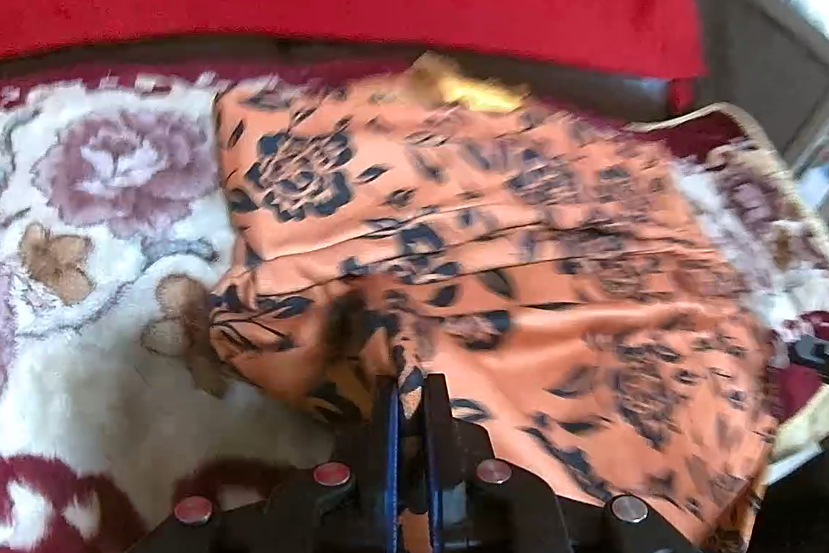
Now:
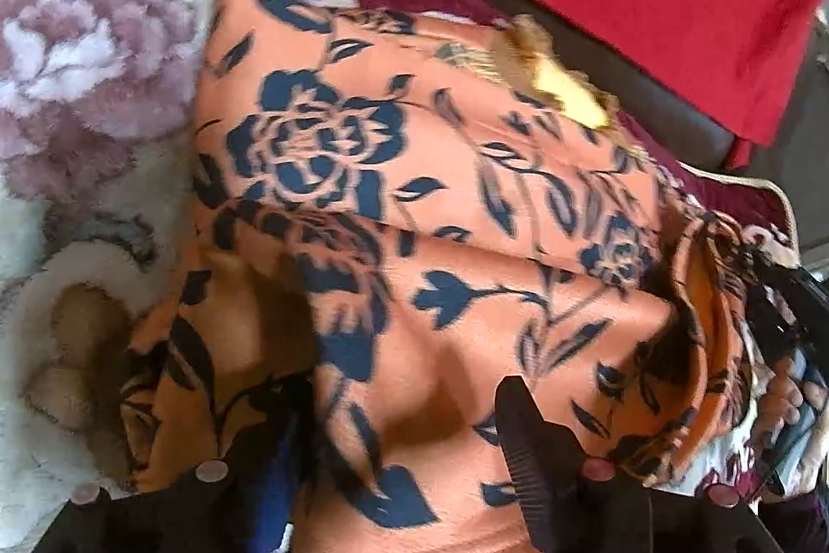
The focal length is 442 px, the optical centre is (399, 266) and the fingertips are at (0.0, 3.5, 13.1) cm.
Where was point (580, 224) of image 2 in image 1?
[495, 165]
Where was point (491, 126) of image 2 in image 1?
[413, 129]
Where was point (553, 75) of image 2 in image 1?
[461, 87]
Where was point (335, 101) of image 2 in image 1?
[304, 142]
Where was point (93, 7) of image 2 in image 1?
[135, 133]
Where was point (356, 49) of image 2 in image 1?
[310, 112]
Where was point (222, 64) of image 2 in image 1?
[230, 141]
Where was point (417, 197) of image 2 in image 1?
[371, 179]
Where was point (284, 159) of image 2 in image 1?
[281, 178]
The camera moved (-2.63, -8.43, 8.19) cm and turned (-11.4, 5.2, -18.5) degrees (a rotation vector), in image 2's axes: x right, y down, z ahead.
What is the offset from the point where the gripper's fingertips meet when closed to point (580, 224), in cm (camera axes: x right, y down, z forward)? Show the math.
Match in image 1: (495, 165)
Lens distortion: small
With the camera's turn undone = (495, 165) rotated by (11.4, -5.2, 18.5) degrees = (501, 103)
Shift in y = 103 − 224 = -121 px
Pixels from centre = 103 − 266 = -163 px
Depth = (focal length × move down − pixels from centre × move ahead) ÷ shift = (442 × (-8.43) − (-163) × 8.19) ÷ (-121) = (-3726.06 − (-1334.97)) ÷ (-121) = -2391.09 ÷ (-121) = 19.8 cm
Right of the camera ≈ 8.6 cm
Down from the camera ≈ -2.0 cm
From the fingertips = (right, down, depth) − fingertips = (8.6, -2.0, 19.8) − (0.0, 3.5, 13.1) = (8.6, -5.5, 6.7) cm
Is that point where the fingertips would close? no
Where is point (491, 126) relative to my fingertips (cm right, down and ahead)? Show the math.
Match in image 1: (413, 129)
Lens distortion: small
With the camera's turn undone = (413, 129) rotated by (11.4, -5.2, 18.5) degrees = (434, 33)
Shift in y = 33 − 126 = -93 px
Pixels from centre = 33 − 266 = -233 px
Depth = (focal length × move down − pixels from centre × move ahead) ÷ shift = (442 × (-8.43) − (-233) × 8.19) ÷ (-93) = (-3726.06 − (-1908.27)) ÷ (-93) = -1817.79 ÷ (-93) = 19.5 cm
Right of the camera ≈ 4.3 cm
Down from the camera ≈ -6.5 cm
From the fingertips = (right, down, depth) − fingertips = (4.3, -6.5, 19.5) − (0.0, 3.5, 13.1) = (4.3, -10.0, 6.4) cm
Is that point where the fingertips would close? no
